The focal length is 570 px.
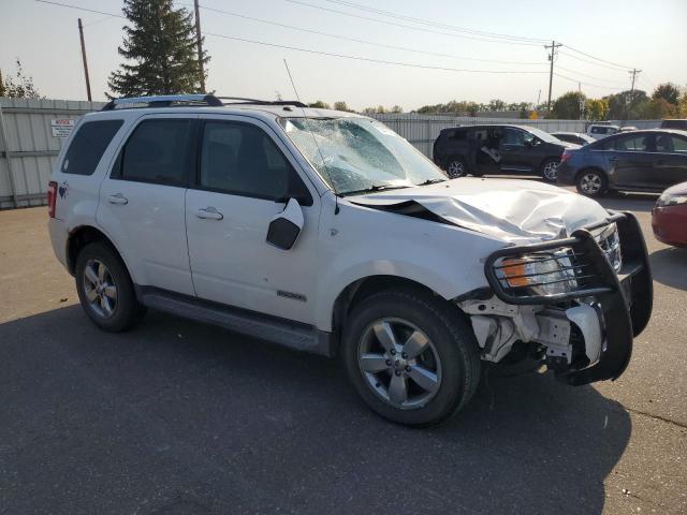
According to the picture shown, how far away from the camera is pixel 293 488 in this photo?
283 centimetres

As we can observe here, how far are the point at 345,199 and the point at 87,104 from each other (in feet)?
42.4

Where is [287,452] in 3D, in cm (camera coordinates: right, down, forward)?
(-31, 107, 315)

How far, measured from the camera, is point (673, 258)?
7418 millimetres

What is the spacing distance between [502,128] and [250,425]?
16.3 m

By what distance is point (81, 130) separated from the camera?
5184mm

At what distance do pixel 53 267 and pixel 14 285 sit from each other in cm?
86

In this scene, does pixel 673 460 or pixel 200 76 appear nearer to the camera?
pixel 673 460

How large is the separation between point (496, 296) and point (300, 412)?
148 cm

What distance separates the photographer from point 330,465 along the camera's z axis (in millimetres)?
3025

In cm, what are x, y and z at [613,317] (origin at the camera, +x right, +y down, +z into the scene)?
(142, 31, 301)

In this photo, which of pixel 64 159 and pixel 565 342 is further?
pixel 64 159

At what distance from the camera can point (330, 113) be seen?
448 centimetres

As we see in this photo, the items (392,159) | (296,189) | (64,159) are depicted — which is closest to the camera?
(296,189)

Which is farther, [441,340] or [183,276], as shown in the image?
[183,276]

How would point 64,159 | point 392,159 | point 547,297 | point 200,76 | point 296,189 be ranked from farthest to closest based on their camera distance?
point 200,76
point 64,159
point 392,159
point 296,189
point 547,297

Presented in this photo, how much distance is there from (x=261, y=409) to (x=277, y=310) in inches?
25.7

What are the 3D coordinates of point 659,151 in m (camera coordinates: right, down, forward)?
(6.84, -2.29, 12.36)

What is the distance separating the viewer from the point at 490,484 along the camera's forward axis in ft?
9.32

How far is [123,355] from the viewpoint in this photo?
4582 mm

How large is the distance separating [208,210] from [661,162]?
449 inches

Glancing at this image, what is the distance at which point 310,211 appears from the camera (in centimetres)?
358

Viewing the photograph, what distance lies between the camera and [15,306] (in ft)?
19.4
